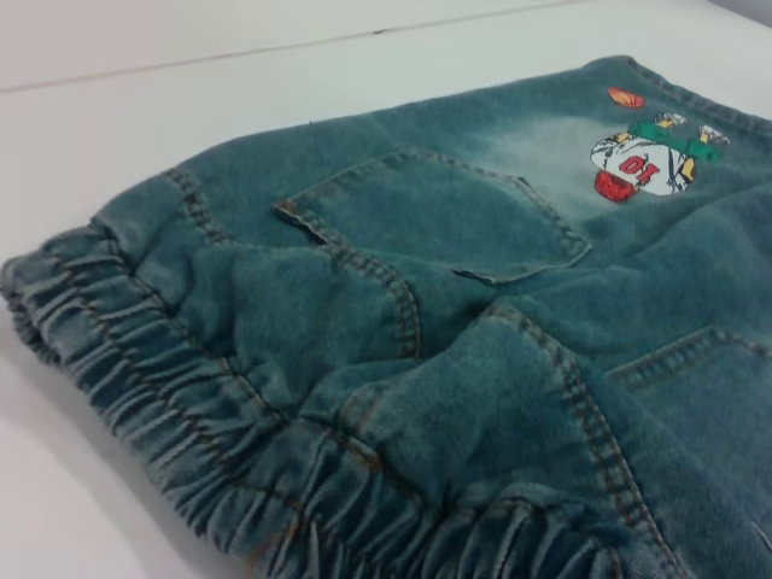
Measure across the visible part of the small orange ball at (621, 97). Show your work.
Actual span ≈ 2.6 cm
Opposite edges: (608, 93), (643, 104)
Span in the image = sqrt((643 - 608)^2 + (104 - 93)^2) = 37 px
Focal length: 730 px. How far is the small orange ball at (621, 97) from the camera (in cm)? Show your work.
Depth = focal length * actual span / span in the image = 730 * 2.6 / 37 = 51.3 cm
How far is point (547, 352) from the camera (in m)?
0.27
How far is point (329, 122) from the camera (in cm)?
40.6
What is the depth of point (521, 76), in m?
0.54
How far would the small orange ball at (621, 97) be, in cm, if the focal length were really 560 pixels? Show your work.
Depth = focal length * actual span / span in the image = 560 * 2.6 / 37 = 39.4 cm
